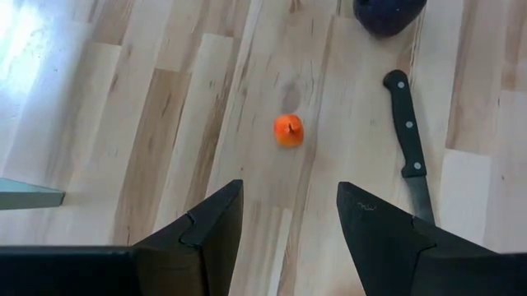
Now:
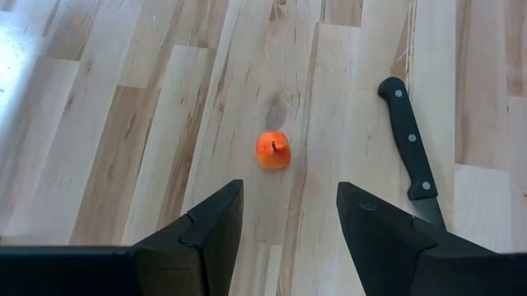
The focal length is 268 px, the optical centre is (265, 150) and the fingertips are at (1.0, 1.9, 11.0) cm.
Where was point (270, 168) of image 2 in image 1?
[285, 146]
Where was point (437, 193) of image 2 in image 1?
[426, 173]
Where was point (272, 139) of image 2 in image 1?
[289, 121]
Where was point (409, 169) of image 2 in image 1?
[404, 151]
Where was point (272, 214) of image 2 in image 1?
[285, 183]
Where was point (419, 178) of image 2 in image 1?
[412, 159]
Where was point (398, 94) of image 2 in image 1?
[401, 85]
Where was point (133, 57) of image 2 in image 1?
[168, 42]
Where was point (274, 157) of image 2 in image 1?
[289, 137]
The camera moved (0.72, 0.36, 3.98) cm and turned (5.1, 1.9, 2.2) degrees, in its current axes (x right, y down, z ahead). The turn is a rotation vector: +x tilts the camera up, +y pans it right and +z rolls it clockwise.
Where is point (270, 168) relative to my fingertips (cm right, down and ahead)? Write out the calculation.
In image 1: (285, 146)
Lens distortion: small
Corrected for the turn = (285, 146) rotated by (-5.1, -1.9, -2.2) degrees = (276, 169)
Shift in x = 276 − 270 = 6 px, too small to triangulate
Depth by eye ≈ 21.4 cm
Right of the camera = (x − centre x) × depth / focal length = (270 − 265) × 21.4 / 268 = 0.4 cm
Down from the camera = (y − centre y) × depth / focal length = (168 − 150) × 21.4 / 268 = 1.4 cm
Offset = (right, down, depth) − fingertips = (0.4, 1.4, 21.4) − (1.0, 1.9, 11.0) = (-0.6, -0.5, 10.4) cm
Between the fingers? no
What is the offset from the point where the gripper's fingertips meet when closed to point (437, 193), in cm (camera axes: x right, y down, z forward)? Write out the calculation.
In image 1: (426, 173)
Lens distortion: small
Corrected for the turn = (426, 173) rotated by (-5.1, -1.9, -2.2) degrees = (417, 191)
Shift in x = 417 − 437 = -20 px
Pixels from centre = 417 − 265 = 152 px
Depth = (focal length × move right − pixels from centre × move ahead) / shift = (268 × 0.72 − 152 × 3.98) / (-20) = (192.96 − 604.96) / (-20) = -412 / (-20) = 20.6 cm
Right of the camera ≈ 13.4 cm
Down from the camera ≈ 3.4 cm
Offset = (right, down, depth) − fingertips = (13.4, 3.4, 20.6) − (1.0, 1.9, 11.0) = (12.4, 1.5, 9.6) cm
Between the fingers? no
